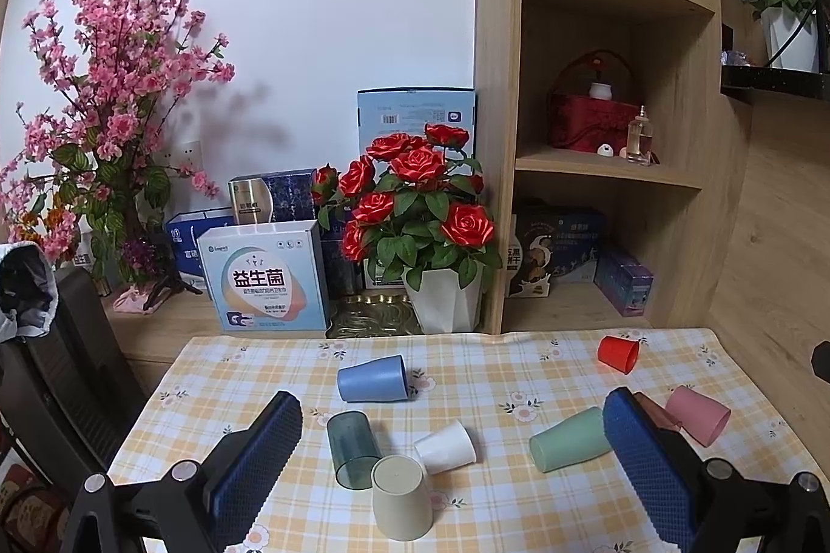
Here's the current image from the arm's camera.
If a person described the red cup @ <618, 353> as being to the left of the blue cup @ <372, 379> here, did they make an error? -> yes
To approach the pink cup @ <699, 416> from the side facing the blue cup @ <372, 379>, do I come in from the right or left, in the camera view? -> left
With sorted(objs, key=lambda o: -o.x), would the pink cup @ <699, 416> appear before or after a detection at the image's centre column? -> before
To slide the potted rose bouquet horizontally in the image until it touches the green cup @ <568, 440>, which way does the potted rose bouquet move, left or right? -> right
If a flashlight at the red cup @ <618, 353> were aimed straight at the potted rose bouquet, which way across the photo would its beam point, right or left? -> left
